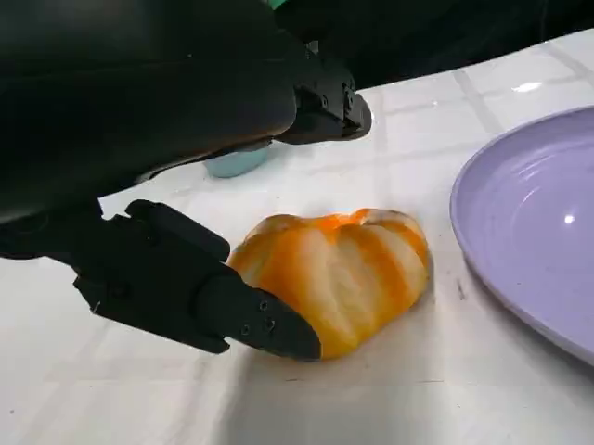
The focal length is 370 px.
Say the depth of the point at (7, 279). Answer in a sentence.
Looking through the camera, the point at (7, 279) is about 12.5 inches away.
At what distance from the camera does the point at (519, 359) appear? Answer in a sentence.
The point at (519, 359) appears at a camera distance of 5.9 inches.
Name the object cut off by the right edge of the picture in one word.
Plate
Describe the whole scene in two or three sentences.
A black robotic gripper reaches in from the left around an orange and cream item that looks like a bread roll, on a white surface with faint grid lines. A lavender plate is partly visible on the right, and a small teal object is partly hidden behind the gripper. The background at the top is dark.
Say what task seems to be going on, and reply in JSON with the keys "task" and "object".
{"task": "grasping or releasing an item with a gripper", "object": "bread roll"}
Less than 3 inches between the lens and the bread near (345, 273)? Yes or no?
No
quick q: the plate near (534, 236) under 6 inches from the cam? Yes or no?
No
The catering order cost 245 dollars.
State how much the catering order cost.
245 dollars
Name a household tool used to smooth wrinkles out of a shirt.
A clothes iron
